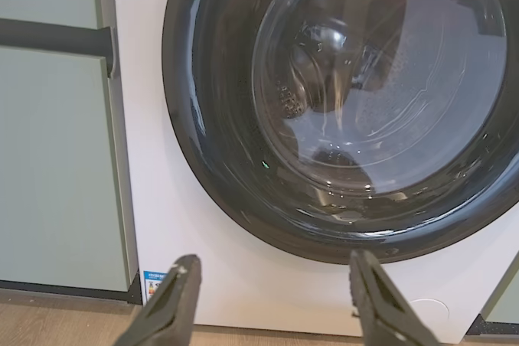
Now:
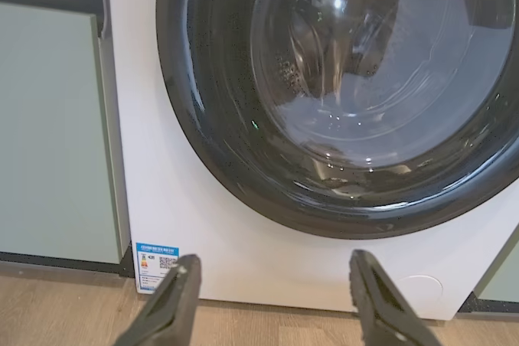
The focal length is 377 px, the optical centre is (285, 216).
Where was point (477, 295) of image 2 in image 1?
[484, 317]
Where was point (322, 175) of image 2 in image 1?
[323, 202]
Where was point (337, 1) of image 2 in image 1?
[336, 35]
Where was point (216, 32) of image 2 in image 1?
[218, 71]
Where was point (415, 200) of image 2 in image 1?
[416, 224]
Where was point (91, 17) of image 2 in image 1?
[101, 60]
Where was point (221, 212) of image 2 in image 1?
[226, 240]
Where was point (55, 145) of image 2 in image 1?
[66, 179]
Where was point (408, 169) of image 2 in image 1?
[405, 196]
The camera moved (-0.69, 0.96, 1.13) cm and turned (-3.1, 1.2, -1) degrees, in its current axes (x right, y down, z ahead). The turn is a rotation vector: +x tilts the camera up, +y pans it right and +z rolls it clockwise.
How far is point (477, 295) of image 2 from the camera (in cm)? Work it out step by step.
In image 1: (484, 317)
Lens distortion: small
With the camera's turn undone = (484, 317) rotated by (3.1, -1.2, 1) degrees = (470, 298)
Shift in x = 470 - 477 = -7 px, too small to triangulate
Depth: about 72.0 cm
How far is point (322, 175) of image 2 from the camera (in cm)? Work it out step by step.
In image 1: (323, 202)
Lens distortion: small
With the camera's turn undone = (323, 202) rotated by (3.1, -1.2, 1) degrees = (316, 182)
Shift in y = 182 - 175 = 7 px, too small to triangulate
Depth: about 51.0 cm
